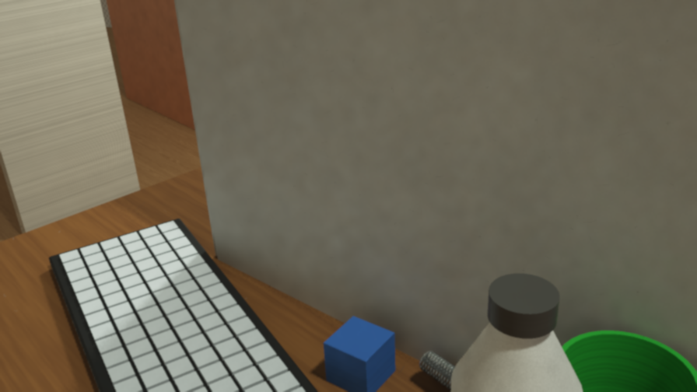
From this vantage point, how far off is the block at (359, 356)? 470 mm
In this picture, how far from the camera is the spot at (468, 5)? 375 mm
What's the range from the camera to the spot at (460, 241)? 445 mm
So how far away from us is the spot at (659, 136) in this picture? 334 mm
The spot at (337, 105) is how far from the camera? 470 mm
